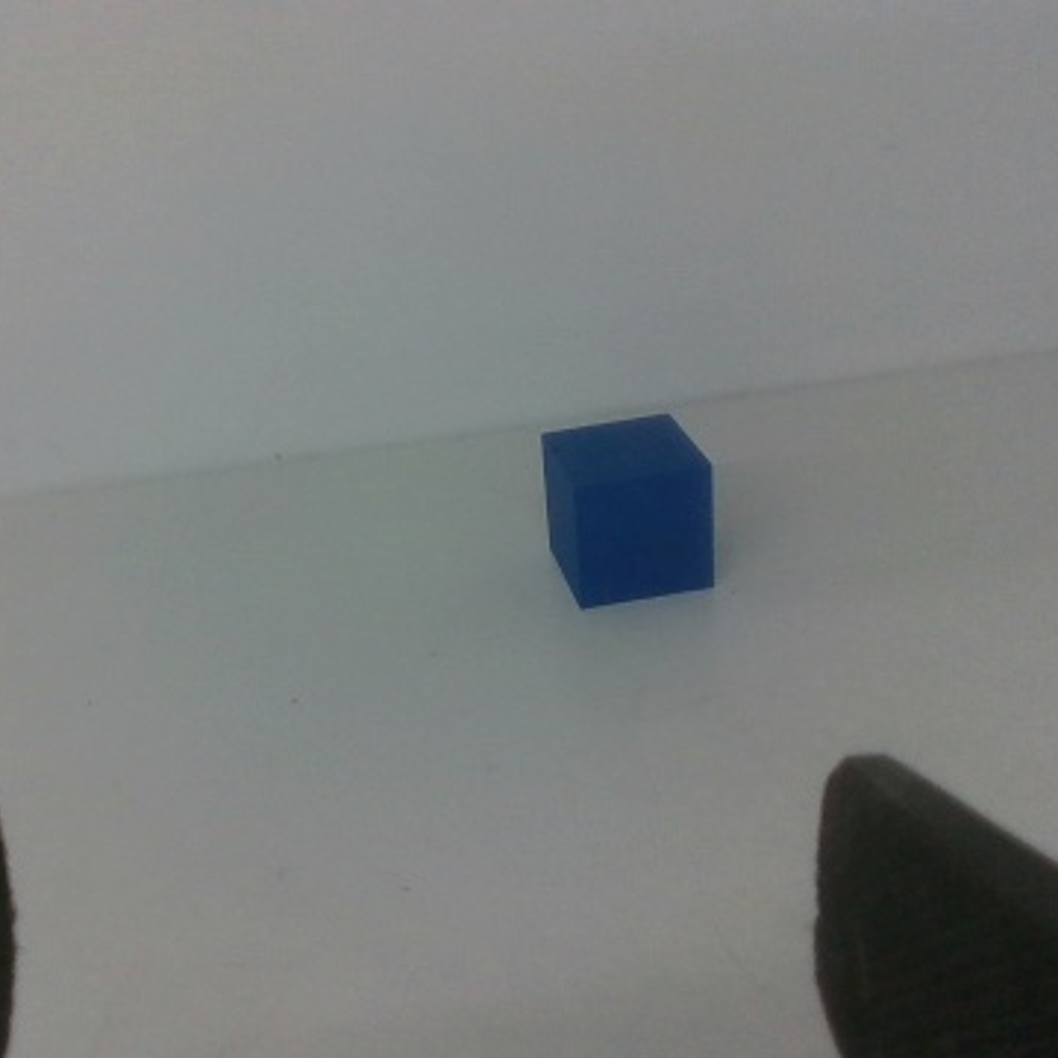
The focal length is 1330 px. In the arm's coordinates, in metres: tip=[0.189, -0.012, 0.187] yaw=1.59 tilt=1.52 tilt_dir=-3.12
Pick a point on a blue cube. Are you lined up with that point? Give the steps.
Blue cube: pixel (627, 468)
Where the gripper would land if it went straight down: below the picture
Error right in the picture ≈ 0.072 m
Error up in the picture ≈ 0.342 m
Picture right, in the arm's axes = (cos(yaw), sin(yaw)) = (cos(1.59), sin(1.59)) = (-0.019, 1.000)
Picture up, in the arm's axes = (-sin(yaw), cos(yaw)) = (-1.000, -0.019)
Move = error right * picture right + error up * picture up = 0.072 * (-0.019, 1.000) + 0.342 * (-1.000, -0.019) = (-0.343, 0.066) m
New position = tip + move = (0.189, -0.012) + (-0.343, 0.066) = (-0.154, 0.054) m
Length of the move = sqrt((-0.343)^2 + 0.066^2) = 0.349 m
Lined up (within 0.02 m)? 0.349 >= 0.02, so no
